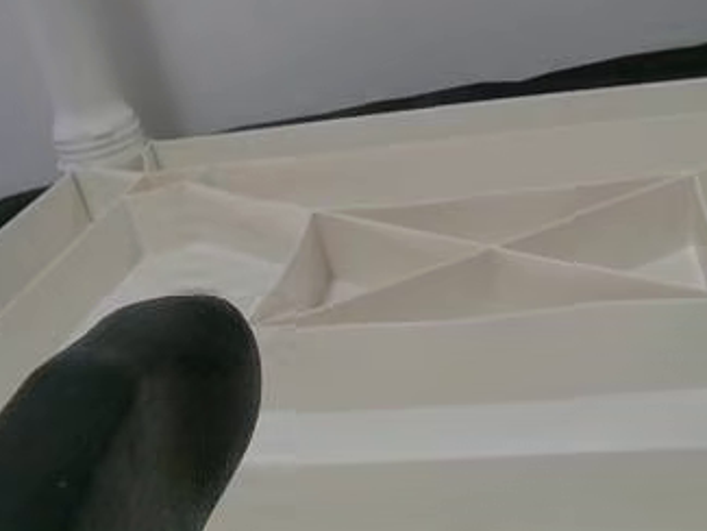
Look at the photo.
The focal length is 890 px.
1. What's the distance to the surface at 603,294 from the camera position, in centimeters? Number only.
30.7
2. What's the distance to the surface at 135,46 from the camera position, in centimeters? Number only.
58.8
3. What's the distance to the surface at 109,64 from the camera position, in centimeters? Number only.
51.9
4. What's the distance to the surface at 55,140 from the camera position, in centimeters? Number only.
51.8
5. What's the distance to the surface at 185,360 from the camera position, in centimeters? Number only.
8.5
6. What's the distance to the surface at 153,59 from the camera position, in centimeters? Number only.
59.3
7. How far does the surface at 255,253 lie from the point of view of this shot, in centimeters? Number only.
42.7
